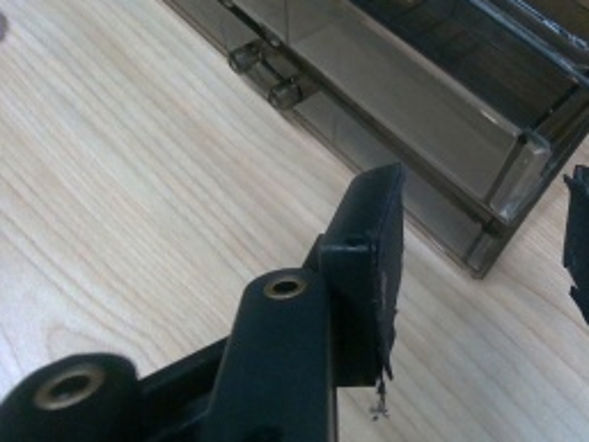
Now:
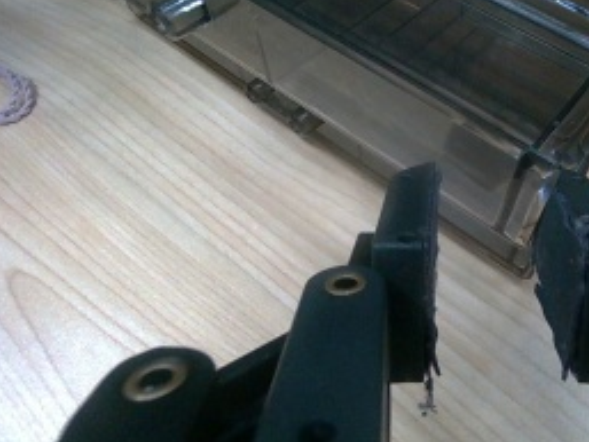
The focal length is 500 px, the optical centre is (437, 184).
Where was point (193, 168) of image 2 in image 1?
[163, 127]
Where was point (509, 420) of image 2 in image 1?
[444, 411]
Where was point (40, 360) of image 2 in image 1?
out of view
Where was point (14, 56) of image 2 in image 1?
out of view
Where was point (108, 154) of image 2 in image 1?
[76, 100]
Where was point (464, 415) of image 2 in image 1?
[401, 402]
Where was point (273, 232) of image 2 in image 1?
[237, 202]
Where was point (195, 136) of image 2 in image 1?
[170, 95]
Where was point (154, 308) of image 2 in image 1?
[105, 261]
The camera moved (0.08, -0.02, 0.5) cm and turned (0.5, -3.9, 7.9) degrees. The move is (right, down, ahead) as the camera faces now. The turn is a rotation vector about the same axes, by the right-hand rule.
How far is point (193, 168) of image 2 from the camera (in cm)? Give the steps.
Same point in image 1: (163, 127)
Lens distortion: small
Without the rotation = (163, 127) rotated by (-0.5, 3.9, -7.9) degrees = (201, 168)
Shift in x = 201 - 193 = 8 px, too small to triangulate
Depth by eye: about 20.3 cm
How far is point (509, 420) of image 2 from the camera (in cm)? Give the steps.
Same point in image 1: (444, 411)
Lens distortion: small
Without the rotation = (444, 411) rotated by (-0.5, 3.9, -7.9) degrees = (510, 412)
Shift in y = 412 - 420 = -8 px, too small to triangulate
Depth by eye: about 15.8 cm
